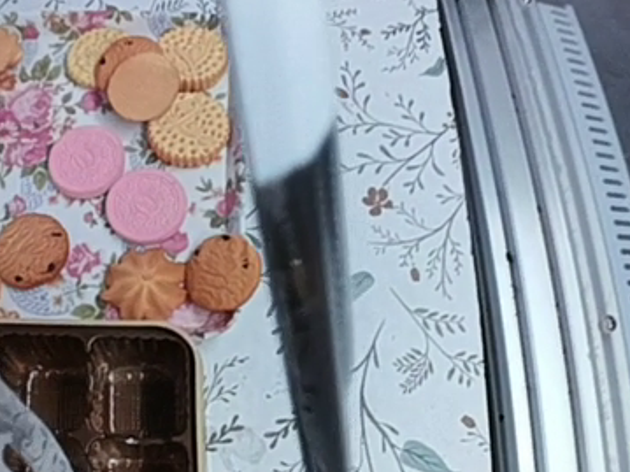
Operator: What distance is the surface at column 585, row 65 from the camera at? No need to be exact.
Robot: about 44 cm
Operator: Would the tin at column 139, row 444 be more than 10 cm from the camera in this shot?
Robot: yep
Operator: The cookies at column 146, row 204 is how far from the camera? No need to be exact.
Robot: about 31 cm
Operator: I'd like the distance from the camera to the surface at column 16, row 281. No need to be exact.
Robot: about 28 cm
